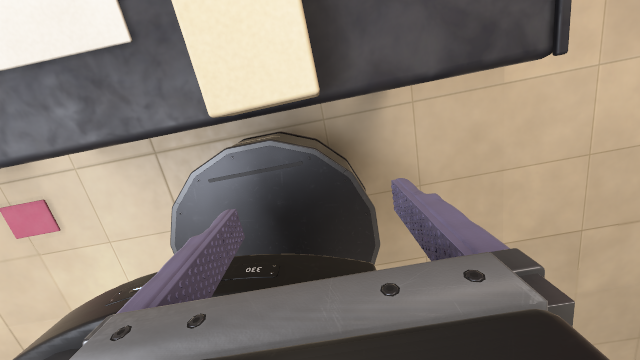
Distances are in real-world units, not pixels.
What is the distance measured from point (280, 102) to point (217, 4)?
86 millimetres

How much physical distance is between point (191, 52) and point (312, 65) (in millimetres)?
99

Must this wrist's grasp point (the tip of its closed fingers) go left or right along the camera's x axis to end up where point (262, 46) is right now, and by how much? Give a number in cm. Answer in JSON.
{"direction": "left", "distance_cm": 4.4}

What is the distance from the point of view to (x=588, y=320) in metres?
1.11

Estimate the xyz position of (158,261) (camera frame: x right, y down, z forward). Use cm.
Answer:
(-64.2, 32.4, 102.0)

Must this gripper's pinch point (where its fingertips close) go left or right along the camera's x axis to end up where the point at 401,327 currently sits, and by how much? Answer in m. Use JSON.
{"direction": "right", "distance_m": 0.020}

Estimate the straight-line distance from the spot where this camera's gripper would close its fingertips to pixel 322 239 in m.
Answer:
0.55

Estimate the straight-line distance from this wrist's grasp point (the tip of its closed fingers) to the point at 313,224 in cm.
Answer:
52.8

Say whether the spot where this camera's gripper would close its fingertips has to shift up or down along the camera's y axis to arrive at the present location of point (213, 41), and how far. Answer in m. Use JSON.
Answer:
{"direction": "up", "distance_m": 0.133}

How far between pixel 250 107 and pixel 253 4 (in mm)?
78

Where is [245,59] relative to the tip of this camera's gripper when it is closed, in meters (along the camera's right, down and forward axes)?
(-0.058, -0.120, 0.026)

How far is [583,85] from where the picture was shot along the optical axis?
0.84 meters

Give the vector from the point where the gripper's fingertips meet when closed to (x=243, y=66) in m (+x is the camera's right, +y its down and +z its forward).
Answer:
(-0.060, -0.115, 0.028)

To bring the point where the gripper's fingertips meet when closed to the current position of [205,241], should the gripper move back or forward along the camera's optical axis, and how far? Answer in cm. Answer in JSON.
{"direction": "back", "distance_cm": 4.5}

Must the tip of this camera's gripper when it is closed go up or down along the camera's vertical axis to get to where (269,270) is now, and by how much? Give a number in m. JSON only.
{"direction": "down", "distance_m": 0.088}

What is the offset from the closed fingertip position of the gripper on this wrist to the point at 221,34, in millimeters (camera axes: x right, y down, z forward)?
(-76, -138, 21)

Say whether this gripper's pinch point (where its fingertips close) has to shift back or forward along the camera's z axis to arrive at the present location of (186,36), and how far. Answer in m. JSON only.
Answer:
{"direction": "forward", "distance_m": 0.021}

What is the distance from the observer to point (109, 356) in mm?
61

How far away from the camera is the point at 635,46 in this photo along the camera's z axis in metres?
0.81

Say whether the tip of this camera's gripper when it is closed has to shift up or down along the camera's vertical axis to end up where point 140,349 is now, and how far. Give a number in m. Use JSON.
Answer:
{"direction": "down", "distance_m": 0.019}
